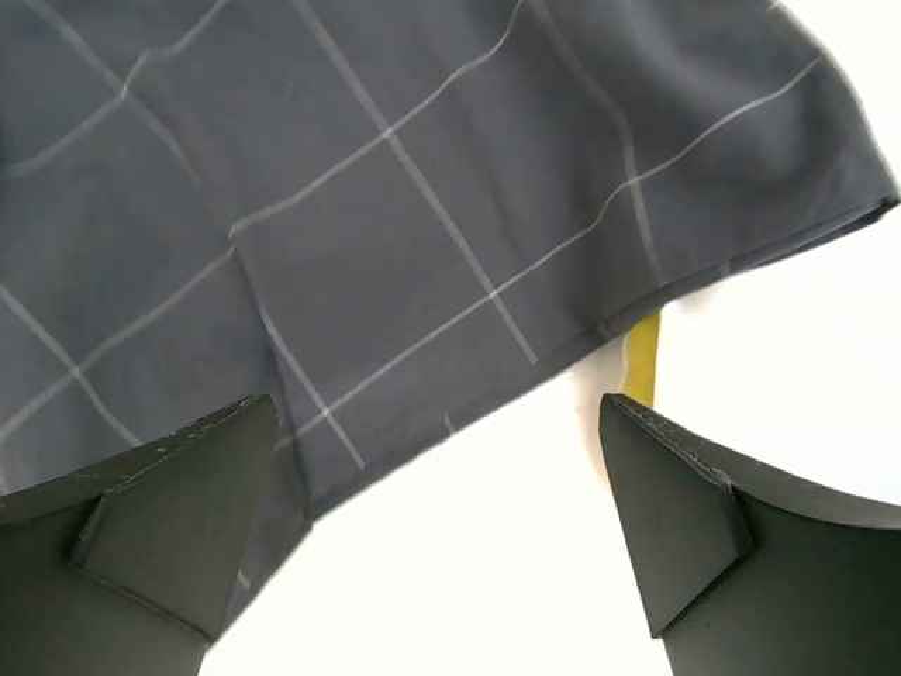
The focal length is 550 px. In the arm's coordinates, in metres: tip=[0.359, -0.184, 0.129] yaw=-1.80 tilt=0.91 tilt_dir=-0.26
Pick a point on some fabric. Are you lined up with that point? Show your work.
Fabric: at (373, 214)
Where the gripper would land if lowered vertically: (435, 384)
Offset right in the picture ≈ -0.028 m
Offset up in the picture ≈ 0.080 m
Picture right, in the arm's axes = (cos(yaw), sin(yaw)) = (cos(-1.80), sin(-1.80)) = (-0.227, -0.974)
Picture up, in the arm's axes = (-sin(yaw), cos(yaw)) = (0.974, -0.227)
Move = offset right × picture right + offset up × picture up = -0.028 × (-0.227, -0.974) + 0.080 × (0.974, -0.227) = (0.084, 0.009) m
Goal = tip + move = (0.359, -0.184) + (0.084, 0.009) = (0.443, -0.175) m
Length of the move = √(0.084² + 0.009²) = 0.084 m
Lined up (within 0.02 m)? 0.084 ≥ 0.02, so no
